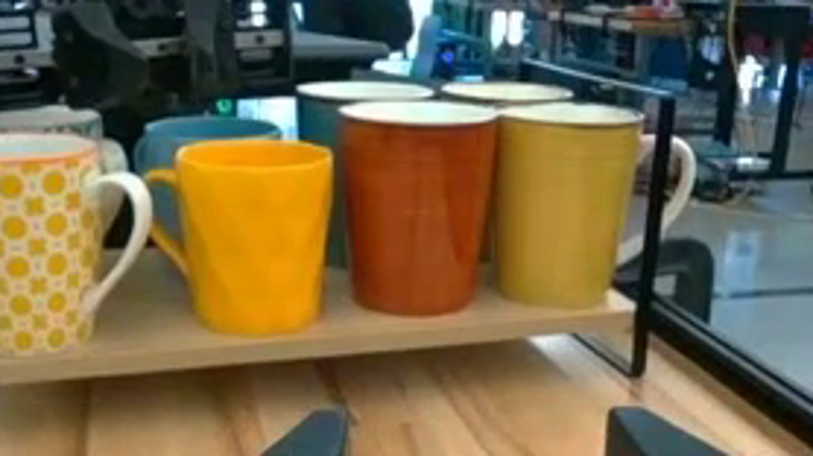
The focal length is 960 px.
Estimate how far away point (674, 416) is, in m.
0.564
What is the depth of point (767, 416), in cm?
56.7
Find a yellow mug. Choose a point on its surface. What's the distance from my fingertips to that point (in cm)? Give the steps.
Where the fingertips would meet: pixel (492, 442), depth: about 10.9 cm
Yellow mug: pixel (252, 185), depth: about 50.3 cm
Ahead = object depth - fingertip depth = 50.3 - 10.9 = 39.4 cm
Right of the fingertips: about -8.8 cm
Down from the fingertips: about -6.8 cm
Straight-line distance = sqrt(ahead^2 + right^2 + down^2) = sqrt(39.4^2 + (-8.8)^2 + (-6.8)^2) = 40.9 cm
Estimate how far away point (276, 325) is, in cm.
54.1
